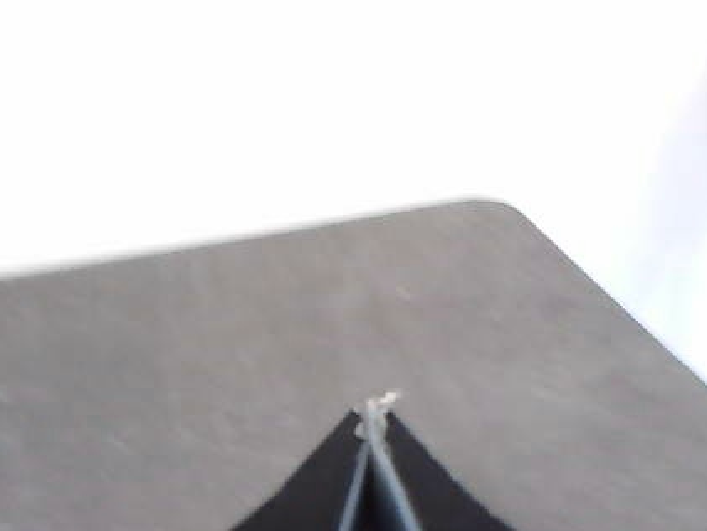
Estimate depth: the surface at (256, 432). [inches] No need to be exact. Tell me briefly.

Roughly 22 inches.

Estimate depth: the surface at (130, 362). [inches] No need to be exact. Tell me briefly.

Roughly 25 inches.

Estimate depth: the surface at (513, 479). [inches] No need to be exact. Tell me briefly.

Roughly 21 inches.

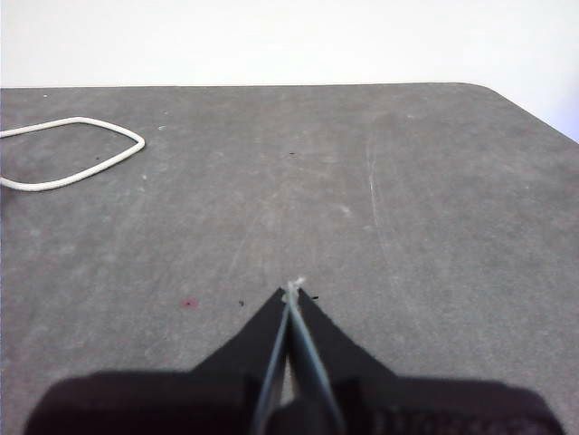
Estimate depth: the surface at (99, 27). [inches] No need to be exact. Tell me briefly.

Roughly 26 inches.

Estimate depth: the surface at (49, 378). [inches] No need to be exact. Tell me briefly.

Roughly 9 inches.

Estimate depth: the surface at (473, 139). [inches] No need to be exact. Tell me briefly.

Roughly 21 inches.

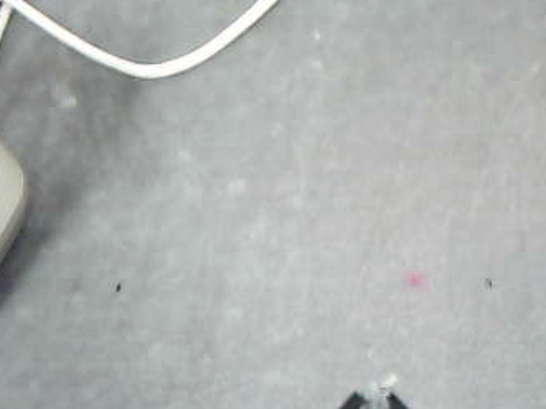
Estimate depth: the surface at (465, 368). [inches] No need to be exact. Tell me briefly.

Roughly 13 inches.

Estimate depth: the surface at (518, 40). [inches] No need to be exact. Tell me briefly.

Roughly 17 inches.

Estimate depth: the surface at (330, 325). [inches] No need to be exact. Tell me briefly.

Roughly 14 inches.

